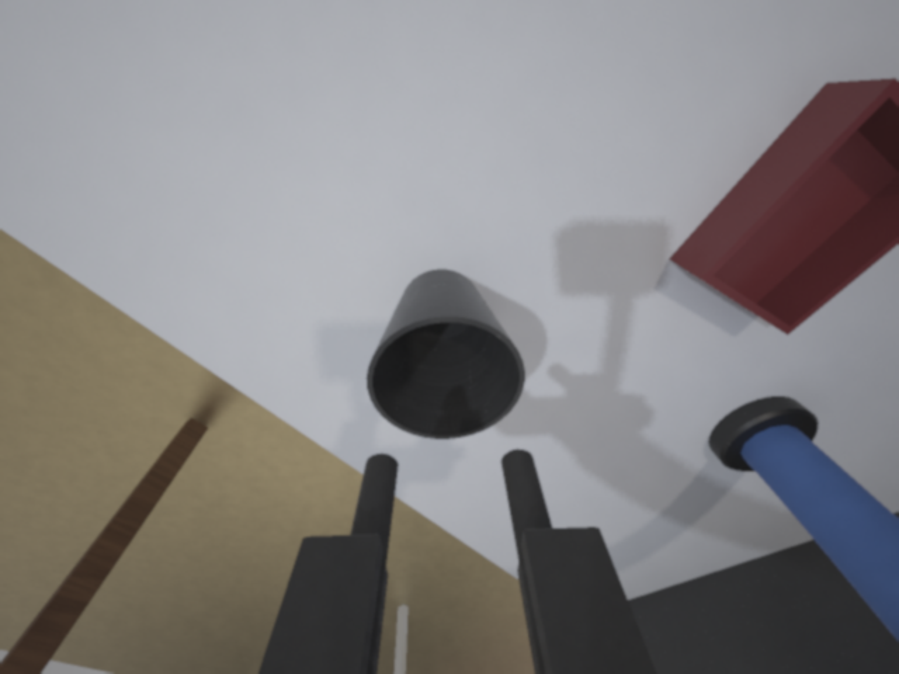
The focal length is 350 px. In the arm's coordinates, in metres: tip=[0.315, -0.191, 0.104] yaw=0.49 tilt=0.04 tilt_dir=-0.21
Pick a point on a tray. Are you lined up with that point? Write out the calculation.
Tray: pixel (818, 218)
Where the gripper would land: (439, 305)
Offset right in the image ≈ 0.258 m
Offset up in the image ≈ 0.055 m
Image right, in the arm's axes = (cos(yaw), sin(yaw)) = (cos(0.49), sin(0.49)) = (0.882, 0.471)
Image up, in the arm's axes = (-sin(yaw), cos(yaw)) = (-0.471, 0.882)
Move = offset right × image right + offset up × image up = 0.258 × (0.882, 0.471) + 0.055 × (-0.471, 0.882) = (0.202, 0.170) m
New position = tip + move = (0.315, -0.191) + (0.202, 0.170) = (0.517, -0.021) m
Distance to move = √(0.202² + 0.170²) = 0.264 m
Lined up (within 0.02 m)? 0.264 ≥ 0.02, so no
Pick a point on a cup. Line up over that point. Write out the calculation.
Cup: pixel (444, 361)
Where the gripper would land: (439, 305)
Offset right in the image ≈ 0.002 m
Offset up in the image ≈ -0.033 m
Image right, in the arm's axes = (cos(yaw), sin(yaw)) = (cos(0.49), sin(0.49)) = (0.882, 0.471)
Image up, in the arm's axes = (-sin(yaw), cos(yaw)) = (-0.471, 0.882)
Move = offset right × image right + offset up × image up = 0.002 × (0.882, 0.471) + (-0.033) × (-0.471, 0.882) = (0.017, -0.028) m
New position = tip + move = (0.315, -0.191) + (0.017, -0.028) = (0.332, -0.219) m
Distance to move = √(0.017² + (-0.028)²) = 0.033 m
Lined up to begin with (within 0.02 m)? 0.033 ≥ 0.02, so no
